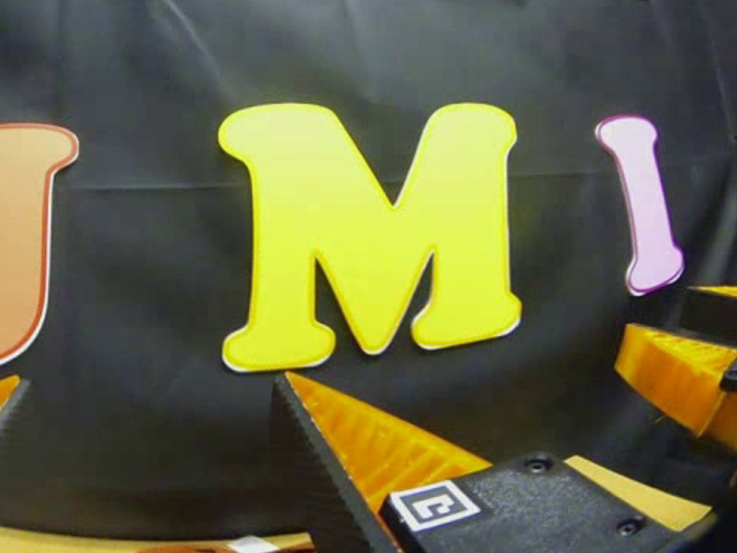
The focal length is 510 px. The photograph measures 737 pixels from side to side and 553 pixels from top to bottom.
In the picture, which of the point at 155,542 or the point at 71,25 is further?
the point at 155,542

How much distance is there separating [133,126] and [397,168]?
29.5 cm

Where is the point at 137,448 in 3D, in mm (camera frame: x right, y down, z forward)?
(-221, 219, 461)

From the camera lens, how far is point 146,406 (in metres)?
0.459

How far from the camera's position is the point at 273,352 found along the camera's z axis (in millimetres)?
505

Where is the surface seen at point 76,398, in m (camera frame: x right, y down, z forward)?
(-0.278, 0.156, 0.431)

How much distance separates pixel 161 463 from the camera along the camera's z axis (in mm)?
474

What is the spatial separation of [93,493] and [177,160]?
0.437 m

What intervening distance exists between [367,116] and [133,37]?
0.930 feet

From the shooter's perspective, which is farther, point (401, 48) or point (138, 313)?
point (401, 48)

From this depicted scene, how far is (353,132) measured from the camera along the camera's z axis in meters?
0.530

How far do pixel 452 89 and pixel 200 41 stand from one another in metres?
0.319

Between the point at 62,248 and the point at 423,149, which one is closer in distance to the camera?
the point at 62,248

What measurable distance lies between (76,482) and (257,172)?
43.8 centimetres

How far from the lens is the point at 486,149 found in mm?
596

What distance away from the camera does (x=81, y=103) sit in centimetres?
41.6

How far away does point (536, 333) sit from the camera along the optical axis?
2.049 ft

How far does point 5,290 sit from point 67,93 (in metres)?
0.250

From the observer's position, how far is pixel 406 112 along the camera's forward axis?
1.835 feet

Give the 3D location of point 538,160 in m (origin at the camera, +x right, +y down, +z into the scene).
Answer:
(0.235, -0.154, 0.622)

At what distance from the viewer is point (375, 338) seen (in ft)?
1.799
